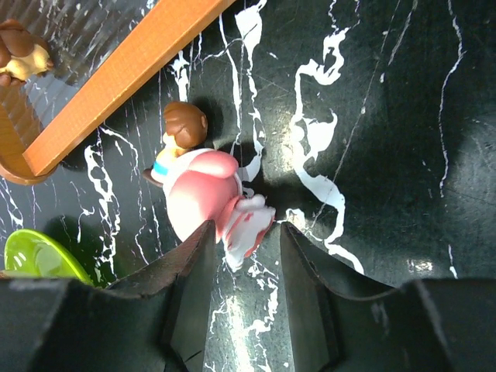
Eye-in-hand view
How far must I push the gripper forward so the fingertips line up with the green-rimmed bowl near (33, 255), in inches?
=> 2.4 in
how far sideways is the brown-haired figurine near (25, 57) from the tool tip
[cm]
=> left by 12.6 cm
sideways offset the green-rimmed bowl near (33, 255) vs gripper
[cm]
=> left by 21.2 cm
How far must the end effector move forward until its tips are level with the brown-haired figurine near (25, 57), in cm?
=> 8.6 cm
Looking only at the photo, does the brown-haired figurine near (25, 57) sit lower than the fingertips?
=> no
